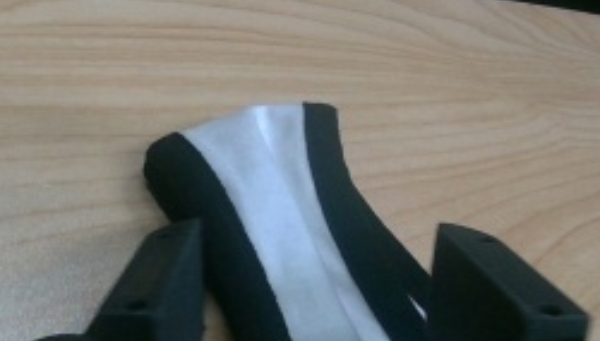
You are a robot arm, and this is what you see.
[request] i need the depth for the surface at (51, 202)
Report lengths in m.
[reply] 0.107
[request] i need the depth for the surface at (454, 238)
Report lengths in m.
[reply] 0.090
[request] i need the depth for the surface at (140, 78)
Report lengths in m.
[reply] 0.137
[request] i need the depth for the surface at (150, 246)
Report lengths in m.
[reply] 0.083
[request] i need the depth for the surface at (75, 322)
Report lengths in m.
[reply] 0.095
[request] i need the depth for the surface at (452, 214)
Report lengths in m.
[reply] 0.158
